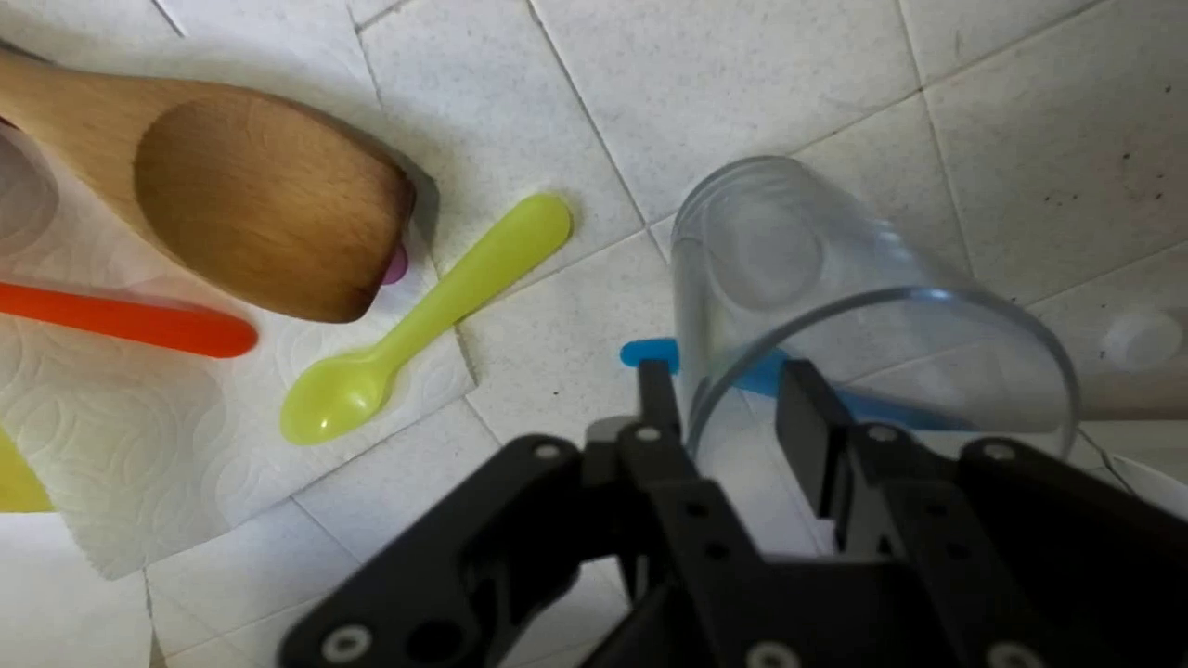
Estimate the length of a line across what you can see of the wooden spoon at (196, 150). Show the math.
Physical size: about 5.8 cm
Edge pixels: (156, 247), (224, 85)
Size in pixels = sqrt((224 - 156)^2 + (247 - 85)^2) = 176 px
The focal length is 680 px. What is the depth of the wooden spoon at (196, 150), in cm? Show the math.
Depth = focal length * physical size / size in pixels = 680 * 5.8 / 176 = 22.4 cm
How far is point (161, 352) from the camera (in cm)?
27.8
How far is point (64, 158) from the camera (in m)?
0.219
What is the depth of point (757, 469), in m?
0.331
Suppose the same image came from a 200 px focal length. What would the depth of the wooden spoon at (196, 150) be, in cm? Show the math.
Depth = focal length * physical size / size in pixels = 200 * 5.8 / 176 = 6.6 cm
